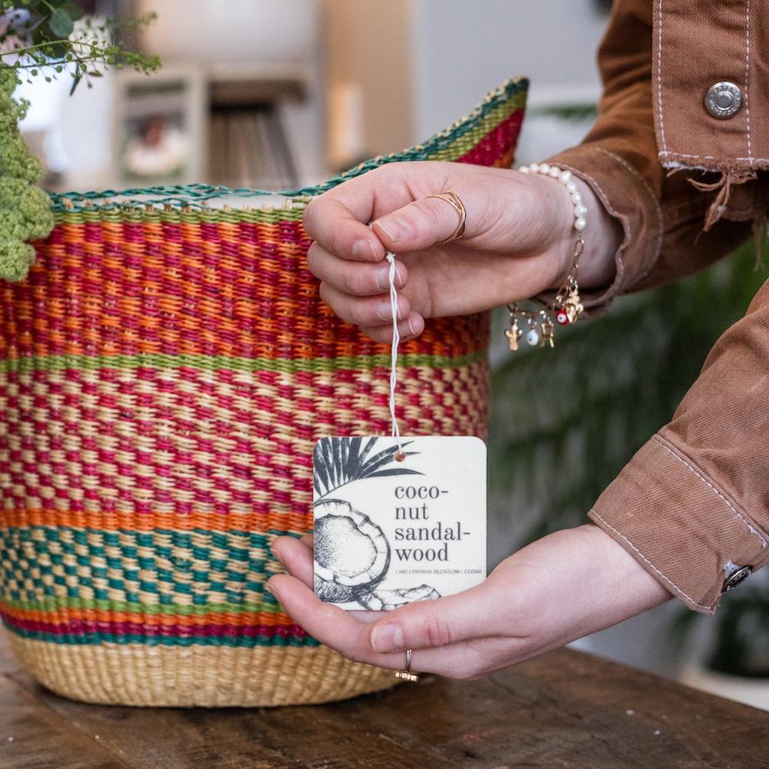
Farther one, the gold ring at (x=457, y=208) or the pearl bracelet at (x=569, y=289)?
the pearl bracelet

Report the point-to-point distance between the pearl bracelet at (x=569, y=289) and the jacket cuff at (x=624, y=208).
about 5.0 cm

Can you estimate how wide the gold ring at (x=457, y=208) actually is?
about 2.0 cm

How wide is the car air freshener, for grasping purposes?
about 6.6 cm

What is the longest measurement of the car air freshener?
about 13.6 cm

